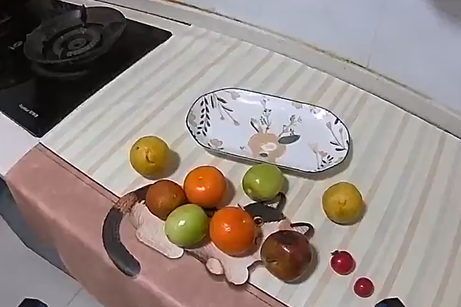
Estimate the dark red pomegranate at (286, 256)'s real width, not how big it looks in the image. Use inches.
2.5
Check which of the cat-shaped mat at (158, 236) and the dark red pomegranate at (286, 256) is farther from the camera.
cat-shaped mat
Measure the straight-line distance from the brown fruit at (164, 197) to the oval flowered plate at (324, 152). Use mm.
277
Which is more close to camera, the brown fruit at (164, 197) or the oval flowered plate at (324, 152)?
brown fruit
